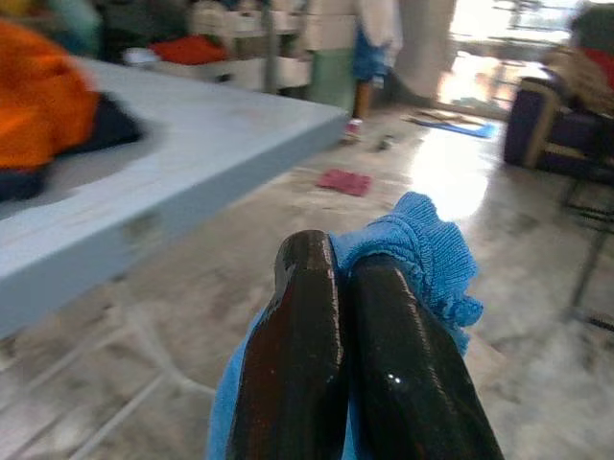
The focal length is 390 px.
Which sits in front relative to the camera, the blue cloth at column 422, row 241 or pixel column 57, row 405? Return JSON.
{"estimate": "blue cloth at column 422, row 241"}

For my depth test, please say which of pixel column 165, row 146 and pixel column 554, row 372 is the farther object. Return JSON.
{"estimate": "pixel column 554, row 372"}

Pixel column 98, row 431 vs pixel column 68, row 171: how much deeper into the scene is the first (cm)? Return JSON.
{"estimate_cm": 46.9}

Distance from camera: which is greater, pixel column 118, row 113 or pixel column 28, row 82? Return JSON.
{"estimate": "pixel column 118, row 113"}

